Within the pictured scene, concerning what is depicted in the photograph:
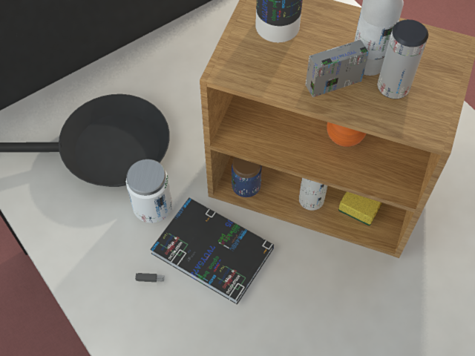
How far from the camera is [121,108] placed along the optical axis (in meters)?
1.585

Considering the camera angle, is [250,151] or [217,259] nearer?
[250,151]

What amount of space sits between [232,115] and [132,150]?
30.4 cm

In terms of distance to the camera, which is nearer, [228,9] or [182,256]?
[182,256]

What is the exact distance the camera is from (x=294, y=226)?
145.2cm

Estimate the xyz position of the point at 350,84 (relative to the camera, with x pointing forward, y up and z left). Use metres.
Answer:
(1.138, 0.153, -0.185)

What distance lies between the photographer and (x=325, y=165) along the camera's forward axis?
50.74 inches

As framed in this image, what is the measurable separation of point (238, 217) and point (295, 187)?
13.8 centimetres

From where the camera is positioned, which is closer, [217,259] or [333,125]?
[333,125]

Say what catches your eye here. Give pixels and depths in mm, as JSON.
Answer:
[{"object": "jar", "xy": [149, 190], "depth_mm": 1346}, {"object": "can", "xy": [402, 58], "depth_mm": 1037}]

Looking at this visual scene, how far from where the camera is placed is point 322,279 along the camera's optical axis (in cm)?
139.2

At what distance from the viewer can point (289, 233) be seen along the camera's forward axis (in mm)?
1444

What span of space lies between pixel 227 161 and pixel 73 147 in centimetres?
34.3

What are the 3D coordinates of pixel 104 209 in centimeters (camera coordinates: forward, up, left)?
(147.2, -6.7, 28.1)

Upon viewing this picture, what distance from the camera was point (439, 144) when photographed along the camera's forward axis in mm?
1082

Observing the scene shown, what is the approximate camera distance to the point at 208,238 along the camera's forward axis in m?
1.416

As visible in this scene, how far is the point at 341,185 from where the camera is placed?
1.266m

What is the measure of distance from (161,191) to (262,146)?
0.221 meters
